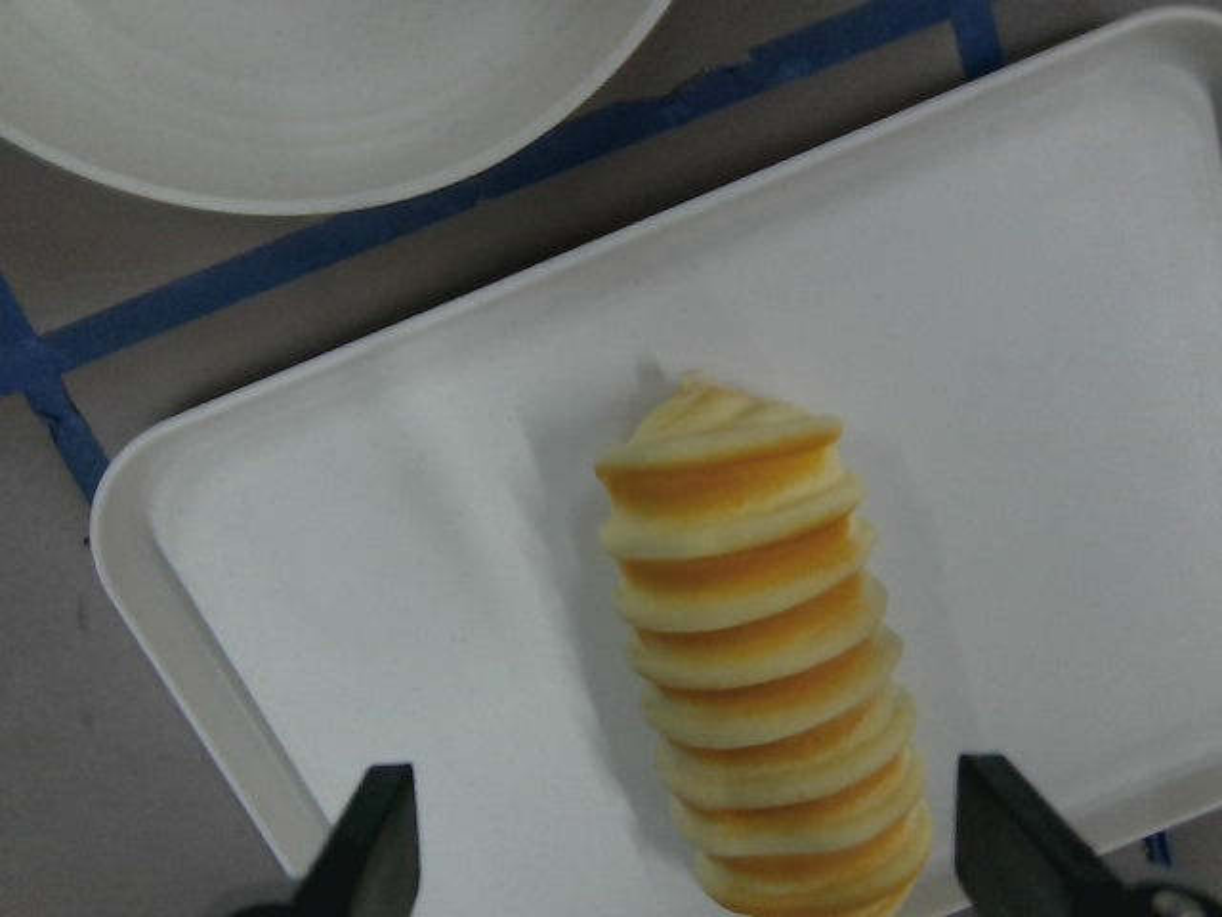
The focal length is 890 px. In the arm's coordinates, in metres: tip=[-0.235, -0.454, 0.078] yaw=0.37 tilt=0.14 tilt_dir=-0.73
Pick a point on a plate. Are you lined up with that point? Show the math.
Plate: pixel (354, 564)
Where the gripper would land: (651, 652)
Error right in the image ≈ -0.075 m
Error up in the image ≈ 0.014 m
Image right, in the arm's axes = (cos(yaw), sin(yaw)) = (cos(0.37), sin(0.37)) = (0.932, 0.362)
Image up, in the arm's axes = (-sin(yaw), cos(yaw)) = (-0.362, 0.932)
Move = error right * image right + error up * image up = -0.075 * (0.932, 0.362) + 0.014 * (-0.362, 0.932) = (-0.075, -0.014) m
New position = tip + move = (-0.235, -0.454) + (-0.075, -0.014) = (-0.310, -0.468) m
Length of the move = sqrt((-0.075)^2 + (-0.014)^2) = 0.076 m
Lined up (within 0.02 m)? 0.076 >= 0.02, so no
